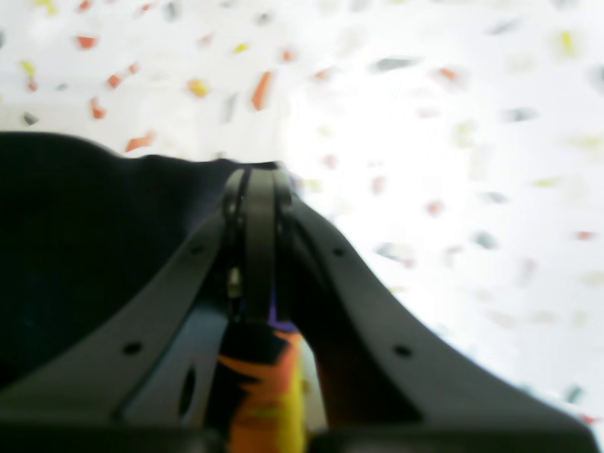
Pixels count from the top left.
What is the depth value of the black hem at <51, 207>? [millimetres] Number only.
151
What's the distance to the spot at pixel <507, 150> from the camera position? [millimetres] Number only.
160
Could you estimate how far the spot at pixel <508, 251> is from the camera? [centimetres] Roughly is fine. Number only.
16
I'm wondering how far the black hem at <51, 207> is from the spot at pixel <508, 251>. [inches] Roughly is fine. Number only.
8
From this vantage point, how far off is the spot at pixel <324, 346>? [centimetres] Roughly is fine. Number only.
8
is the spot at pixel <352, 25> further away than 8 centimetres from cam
Yes
